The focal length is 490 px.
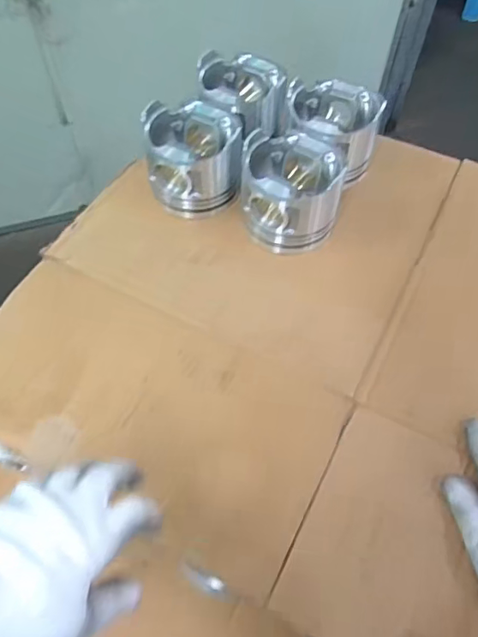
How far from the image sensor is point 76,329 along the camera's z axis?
1.733 ft

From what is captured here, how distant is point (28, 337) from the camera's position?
20.58 inches

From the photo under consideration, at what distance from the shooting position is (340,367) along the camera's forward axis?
492 mm

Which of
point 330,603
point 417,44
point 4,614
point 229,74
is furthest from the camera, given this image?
point 417,44

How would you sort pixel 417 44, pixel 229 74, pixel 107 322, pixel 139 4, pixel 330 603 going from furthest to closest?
pixel 417 44 > pixel 139 4 > pixel 229 74 > pixel 107 322 > pixel 330 603

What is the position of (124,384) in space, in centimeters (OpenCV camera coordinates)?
(-11.7, 6.8, 50.2)

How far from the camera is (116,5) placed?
3.675 feet

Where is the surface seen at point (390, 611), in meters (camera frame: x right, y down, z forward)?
(0.122, 0.237, 0.398)

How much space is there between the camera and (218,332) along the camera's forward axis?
0.521m

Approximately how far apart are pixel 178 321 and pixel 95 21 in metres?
0.951

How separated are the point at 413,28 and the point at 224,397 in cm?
135.8

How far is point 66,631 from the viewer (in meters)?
0.257

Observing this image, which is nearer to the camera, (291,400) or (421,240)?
(291,400)

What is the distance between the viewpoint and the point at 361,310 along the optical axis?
52.3 cm

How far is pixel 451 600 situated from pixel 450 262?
1.112ft

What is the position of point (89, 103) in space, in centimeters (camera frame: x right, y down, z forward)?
(-38.2, -55.1, 125.9)

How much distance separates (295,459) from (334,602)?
118mm

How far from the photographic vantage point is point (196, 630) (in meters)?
0.483

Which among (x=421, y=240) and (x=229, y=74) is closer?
(x=421, y=240)

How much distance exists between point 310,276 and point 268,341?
9.3cm

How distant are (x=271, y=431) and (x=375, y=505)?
113 millimetres

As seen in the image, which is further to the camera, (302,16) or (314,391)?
(302,16)

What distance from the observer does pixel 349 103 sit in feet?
1.968
